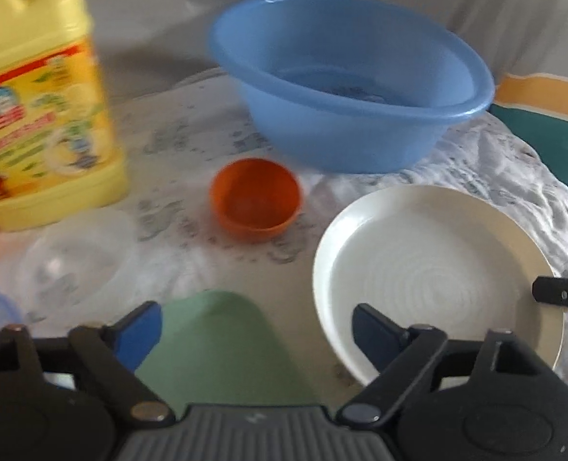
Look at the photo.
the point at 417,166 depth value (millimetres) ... 328
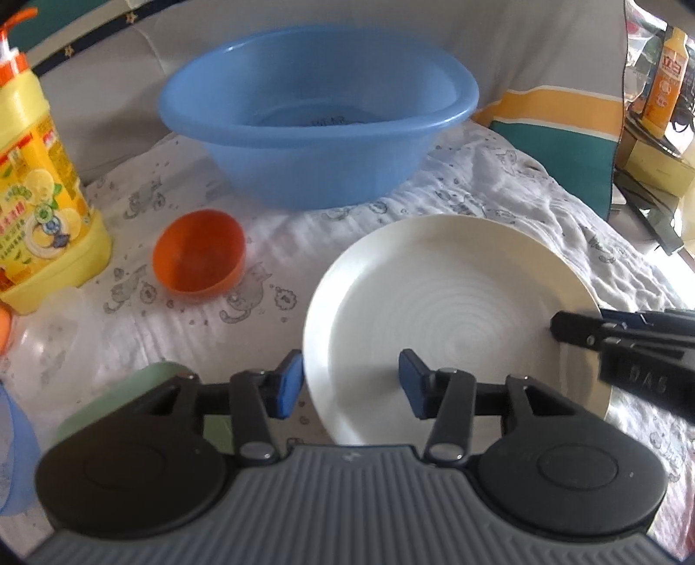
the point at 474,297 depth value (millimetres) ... 188
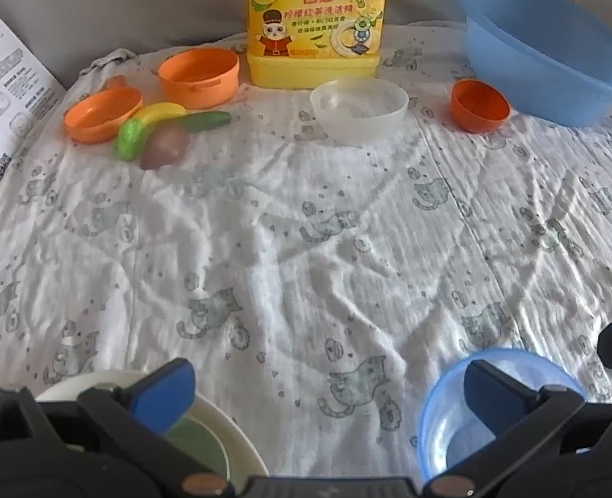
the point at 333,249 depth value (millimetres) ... 309
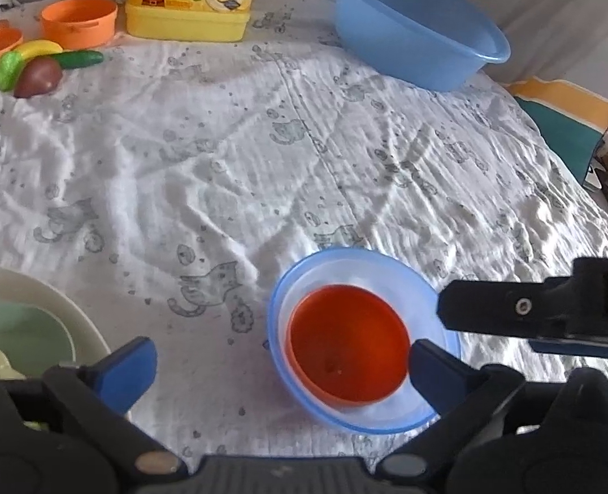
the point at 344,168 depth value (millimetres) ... 357
